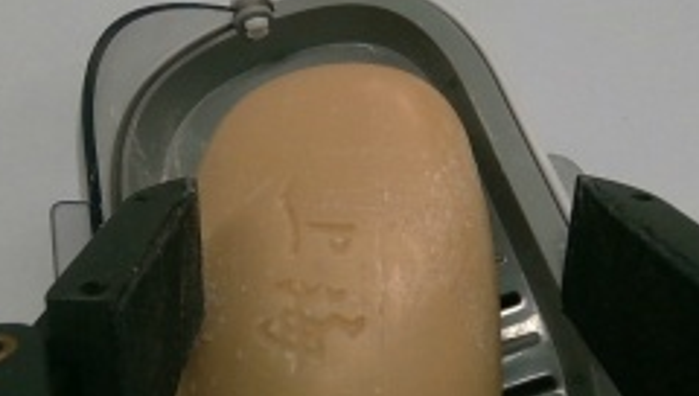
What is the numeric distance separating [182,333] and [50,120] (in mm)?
124

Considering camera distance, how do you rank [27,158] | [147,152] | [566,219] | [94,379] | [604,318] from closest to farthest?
[94,379]
[604,318]
[566,219]
[147,152]
[27,158]

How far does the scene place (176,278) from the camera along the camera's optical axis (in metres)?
0.079

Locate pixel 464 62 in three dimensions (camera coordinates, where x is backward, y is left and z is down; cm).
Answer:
(-13.0, -2.3, -2.8)

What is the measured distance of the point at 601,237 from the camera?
0.287 ft

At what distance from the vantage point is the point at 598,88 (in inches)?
7.76

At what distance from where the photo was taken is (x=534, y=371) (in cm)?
11.5

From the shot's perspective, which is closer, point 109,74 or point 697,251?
point 697,251

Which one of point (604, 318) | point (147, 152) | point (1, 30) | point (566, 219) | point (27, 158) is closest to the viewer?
point (604, 318)

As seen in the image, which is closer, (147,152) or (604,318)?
(604,318)

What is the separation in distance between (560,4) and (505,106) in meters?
0.107

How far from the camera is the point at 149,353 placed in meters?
0.071

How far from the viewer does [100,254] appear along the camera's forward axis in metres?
0.072

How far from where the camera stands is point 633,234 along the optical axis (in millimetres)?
81

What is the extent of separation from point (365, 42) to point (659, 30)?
0.118m

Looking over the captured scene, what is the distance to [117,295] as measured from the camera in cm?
6.4

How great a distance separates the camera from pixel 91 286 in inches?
2.62

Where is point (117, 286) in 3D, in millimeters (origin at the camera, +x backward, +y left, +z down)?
(-65, 25, 9)

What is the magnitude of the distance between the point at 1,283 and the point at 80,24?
0.287ft

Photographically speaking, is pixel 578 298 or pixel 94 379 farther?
pixel 578 298

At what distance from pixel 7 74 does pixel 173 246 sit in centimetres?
14.1

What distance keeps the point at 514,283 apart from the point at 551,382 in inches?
0.74

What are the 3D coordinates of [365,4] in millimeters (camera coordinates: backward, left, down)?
(-140, -3, -43)
